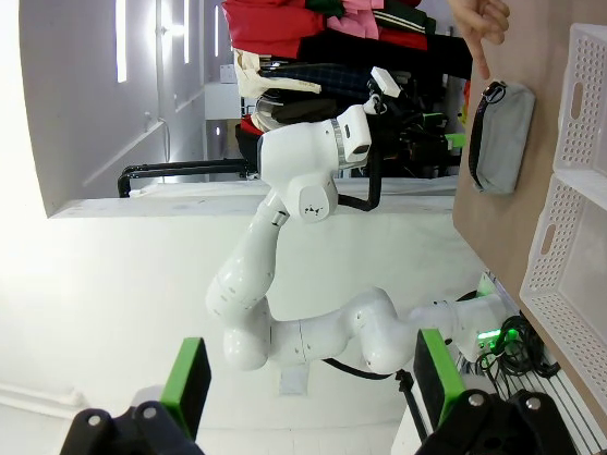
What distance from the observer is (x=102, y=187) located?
101.27 inches

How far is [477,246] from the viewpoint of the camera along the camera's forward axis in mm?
848

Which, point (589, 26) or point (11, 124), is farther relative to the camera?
point (11, 124)

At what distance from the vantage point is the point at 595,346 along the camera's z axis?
1.425 ft

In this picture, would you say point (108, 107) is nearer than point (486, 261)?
No

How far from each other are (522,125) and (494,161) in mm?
88

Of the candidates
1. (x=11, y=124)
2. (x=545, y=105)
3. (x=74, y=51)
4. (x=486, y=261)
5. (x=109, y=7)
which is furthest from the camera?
(x=109, y=7)

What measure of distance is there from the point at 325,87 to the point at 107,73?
1.829 m

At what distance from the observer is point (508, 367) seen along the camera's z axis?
841 mm

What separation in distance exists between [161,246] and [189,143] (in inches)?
133.13

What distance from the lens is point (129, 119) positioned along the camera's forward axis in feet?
9.995

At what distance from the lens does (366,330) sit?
897mm

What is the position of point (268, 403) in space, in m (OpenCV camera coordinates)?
(-0.234, 1.173, 2.462)

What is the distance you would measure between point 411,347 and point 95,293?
1.880m

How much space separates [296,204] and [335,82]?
120.4 centimetres

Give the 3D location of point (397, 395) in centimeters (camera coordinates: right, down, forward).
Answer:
(62.8, 113.1, 245.2)

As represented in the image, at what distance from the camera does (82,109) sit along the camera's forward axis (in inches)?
86.84

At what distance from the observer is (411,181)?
2.317 metres

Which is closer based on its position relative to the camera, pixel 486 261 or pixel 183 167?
pixel 486 261

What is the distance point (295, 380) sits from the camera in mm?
2346

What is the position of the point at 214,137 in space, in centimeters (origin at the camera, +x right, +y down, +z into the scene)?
(-136.4, -137.1, 584.8)

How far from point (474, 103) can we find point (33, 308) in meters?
2.672

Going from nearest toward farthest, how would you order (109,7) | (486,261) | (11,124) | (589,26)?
(589,26) < (486,261) < (11,124) < (109,7)
